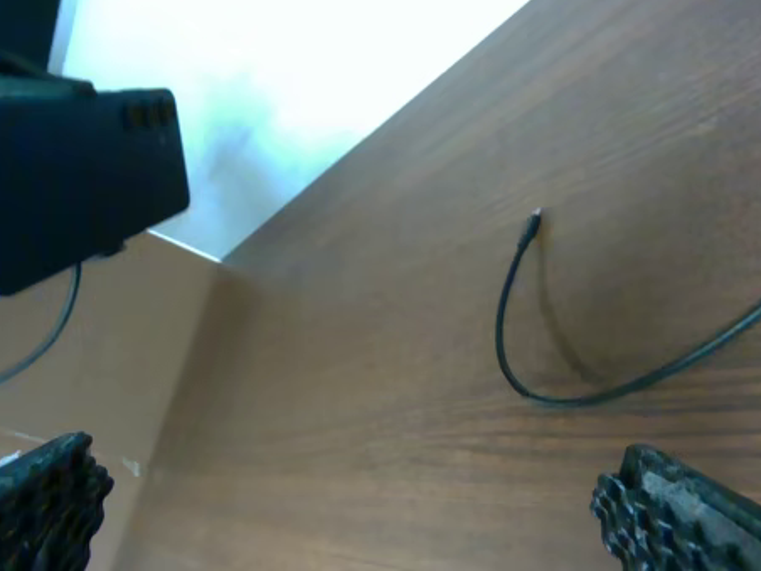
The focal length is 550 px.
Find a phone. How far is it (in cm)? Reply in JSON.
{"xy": [59, 165], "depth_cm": 24.4}
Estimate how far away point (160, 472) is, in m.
0.837
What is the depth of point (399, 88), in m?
0.640
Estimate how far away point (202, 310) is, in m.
1.061
